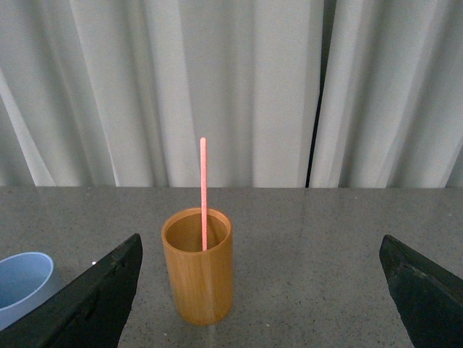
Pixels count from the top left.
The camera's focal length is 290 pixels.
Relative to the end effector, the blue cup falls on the left.
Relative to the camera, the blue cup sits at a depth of 13.4in.
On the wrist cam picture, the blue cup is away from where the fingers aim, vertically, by 8.1in down.
